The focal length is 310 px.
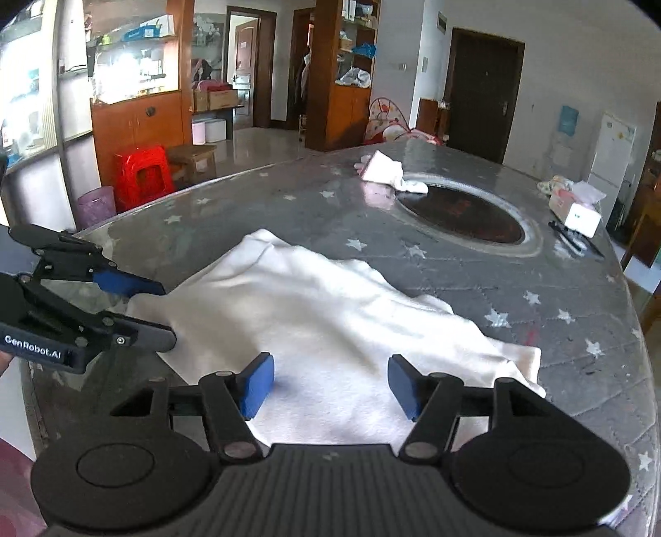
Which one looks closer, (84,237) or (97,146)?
(84,237)

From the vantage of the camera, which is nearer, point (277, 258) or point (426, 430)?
point (426, 430)

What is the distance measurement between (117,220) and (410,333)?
410 mm

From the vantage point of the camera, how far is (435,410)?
7.2cm

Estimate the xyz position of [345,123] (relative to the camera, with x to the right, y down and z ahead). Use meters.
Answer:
(0.180, -1.935, 3.290)

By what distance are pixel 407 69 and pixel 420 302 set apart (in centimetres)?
388.5

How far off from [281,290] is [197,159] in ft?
6.330

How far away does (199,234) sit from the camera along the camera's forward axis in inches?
12.94

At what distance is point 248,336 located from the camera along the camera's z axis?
0.615 ft

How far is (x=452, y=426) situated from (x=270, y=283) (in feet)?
0.623

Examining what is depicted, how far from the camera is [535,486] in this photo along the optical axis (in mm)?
36

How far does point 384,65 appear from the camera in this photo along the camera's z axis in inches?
120.66

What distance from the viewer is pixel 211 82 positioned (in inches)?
127.87

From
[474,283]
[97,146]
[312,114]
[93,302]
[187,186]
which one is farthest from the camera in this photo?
[312,114]

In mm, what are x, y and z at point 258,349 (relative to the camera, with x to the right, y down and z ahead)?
(-43, 38, 179)

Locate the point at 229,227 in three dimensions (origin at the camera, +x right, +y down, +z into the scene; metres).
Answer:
(-0.119, -0.069, 0.347)

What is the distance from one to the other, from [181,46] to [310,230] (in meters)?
2.147

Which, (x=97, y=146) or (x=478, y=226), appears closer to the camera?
(x=478, y=226)

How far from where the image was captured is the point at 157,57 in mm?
1415

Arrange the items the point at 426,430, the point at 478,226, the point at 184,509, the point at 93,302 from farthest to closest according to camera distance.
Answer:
the point at 478,226, the point at 93,302, the point at 426,430, the point at 184,509

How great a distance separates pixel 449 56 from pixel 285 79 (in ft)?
8.092

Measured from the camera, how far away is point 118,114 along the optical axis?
1.355 meters

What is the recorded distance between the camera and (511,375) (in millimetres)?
172
